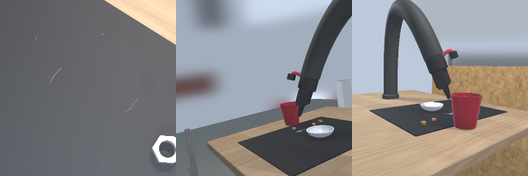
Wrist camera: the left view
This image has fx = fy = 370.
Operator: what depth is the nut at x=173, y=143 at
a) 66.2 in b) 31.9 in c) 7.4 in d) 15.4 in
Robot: c
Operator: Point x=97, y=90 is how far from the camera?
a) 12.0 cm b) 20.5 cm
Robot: b
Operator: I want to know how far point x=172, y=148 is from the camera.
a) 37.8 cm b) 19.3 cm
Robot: b
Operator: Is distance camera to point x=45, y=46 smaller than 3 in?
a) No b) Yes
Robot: a
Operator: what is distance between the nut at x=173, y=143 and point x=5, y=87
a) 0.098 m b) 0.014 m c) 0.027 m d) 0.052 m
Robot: a
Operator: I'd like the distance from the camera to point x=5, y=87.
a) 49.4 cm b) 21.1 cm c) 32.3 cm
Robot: b
